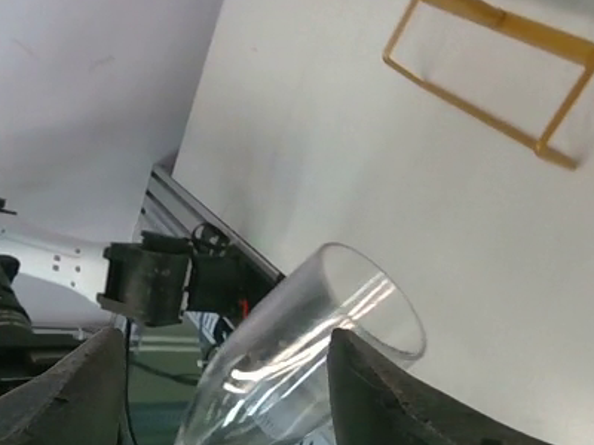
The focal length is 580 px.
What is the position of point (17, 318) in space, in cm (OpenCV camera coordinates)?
(-17.2, 5.8, 33.7)

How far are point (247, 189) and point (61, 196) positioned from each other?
32.6 cm

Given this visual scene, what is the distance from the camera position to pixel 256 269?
0.609 meters

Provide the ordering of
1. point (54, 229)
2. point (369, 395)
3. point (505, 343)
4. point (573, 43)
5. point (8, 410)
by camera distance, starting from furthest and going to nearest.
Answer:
point (54, 229) → point (505, 343) → point (573, 43) → point (369, 395) → point (8, 410)

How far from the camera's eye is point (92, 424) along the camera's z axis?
105 millimetres

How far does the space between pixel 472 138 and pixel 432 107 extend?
0.048 m

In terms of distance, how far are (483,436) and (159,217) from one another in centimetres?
78.2

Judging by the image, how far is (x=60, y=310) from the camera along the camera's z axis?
0.864 meters

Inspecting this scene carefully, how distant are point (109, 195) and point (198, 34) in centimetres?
26.5

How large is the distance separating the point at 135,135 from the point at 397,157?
1.572ft

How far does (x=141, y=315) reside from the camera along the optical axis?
0.527 metres

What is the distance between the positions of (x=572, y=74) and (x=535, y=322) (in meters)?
0.155

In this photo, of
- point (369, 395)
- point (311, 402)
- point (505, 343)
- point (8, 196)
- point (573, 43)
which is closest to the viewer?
point (369, 395)

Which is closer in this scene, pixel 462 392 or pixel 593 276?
pixel 593 276

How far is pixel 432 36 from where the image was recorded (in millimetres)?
479

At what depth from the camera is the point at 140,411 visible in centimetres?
103.0

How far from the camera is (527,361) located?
374 millimetres

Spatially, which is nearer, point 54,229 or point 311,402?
point 311,402

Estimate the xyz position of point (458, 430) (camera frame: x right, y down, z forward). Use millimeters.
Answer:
(23, 30, 84)

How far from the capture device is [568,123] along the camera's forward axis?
0.382 metres

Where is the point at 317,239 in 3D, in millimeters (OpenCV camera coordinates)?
(18, 17, 551)

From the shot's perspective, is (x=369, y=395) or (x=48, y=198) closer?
(x=369, y=395)

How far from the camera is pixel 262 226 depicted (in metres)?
0.623
